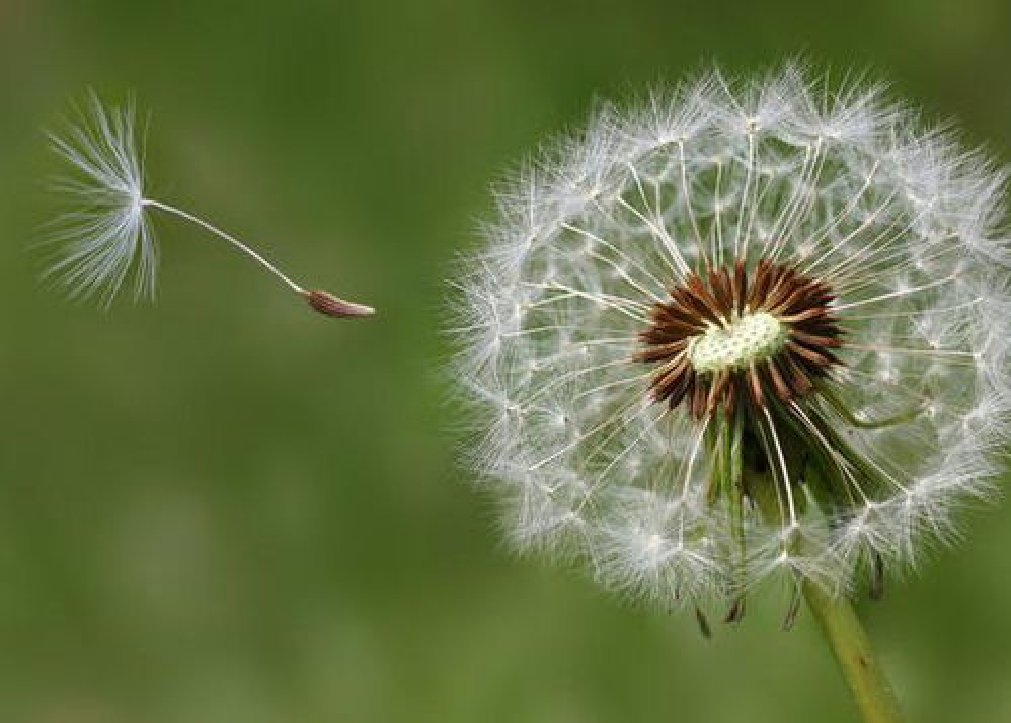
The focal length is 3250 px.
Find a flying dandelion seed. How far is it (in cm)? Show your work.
Position in the image: (126, 215)
Edge pixels: (53, 146), (349, 316)
Span in pixels = √((349 − 53)² + (316 − 146)²) = 341 px
True span ≈ 2.2 cm
Distance = focal length × true span ÷ span in pixels = 3250 × 2.2 ÷ 341 = 21.0 cm
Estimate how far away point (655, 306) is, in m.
0.201
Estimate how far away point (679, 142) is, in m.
0.211
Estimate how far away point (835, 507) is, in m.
0.197
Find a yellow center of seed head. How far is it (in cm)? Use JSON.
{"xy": [736, 343], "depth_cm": 19.4}
